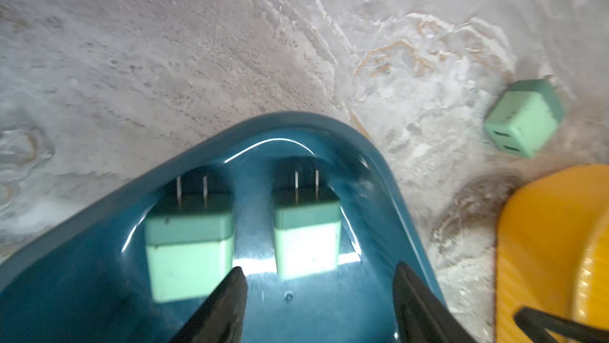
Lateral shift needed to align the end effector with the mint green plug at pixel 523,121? 6.0 in to the right
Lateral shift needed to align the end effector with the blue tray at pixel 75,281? 4.7 in to the left
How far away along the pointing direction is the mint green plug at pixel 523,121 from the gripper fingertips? about 3.8 in
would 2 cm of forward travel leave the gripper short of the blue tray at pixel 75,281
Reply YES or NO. NO
